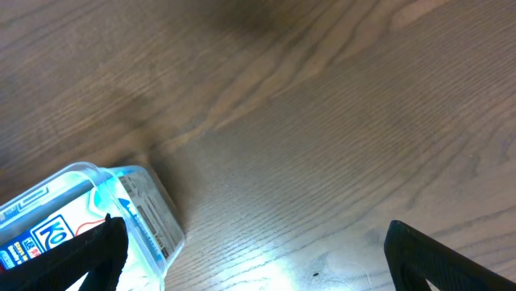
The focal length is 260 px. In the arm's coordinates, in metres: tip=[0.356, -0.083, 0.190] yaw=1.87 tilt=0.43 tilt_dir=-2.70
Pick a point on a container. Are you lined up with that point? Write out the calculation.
Container: pixel (65, 205)
Going straight down, the gripper lands at: (268, 175)
Offset right in the picture ≈ -0.218 m
Offset up in the picture ≈ -0.033 m
Picture right, in the arm's axes = (cos(yaw), sin(yaw)) = (cos(1.87), sin(1.87)) = (-0.295, 0.956)
Picture up, in the arm's axes = (-sin(yaw), cos(yaw)) = (-0.956, -0.295)
Move = offset right * picture right + offset up * picture up = -0.218 * (-0.295, 0.956) + (-0.033) * (-0.956, -0.295) = (0.096, -0.199) m
Goal = tip + move = (0.356, -0.083) + (0.096, -0.199) = (0.452, -0.282) m
Length of the move = sqrt(0.096^2 + (-0.199)^2) = 0.221 m
Lined up (within 0.02 m)? 0.221 >= 0.02, so no
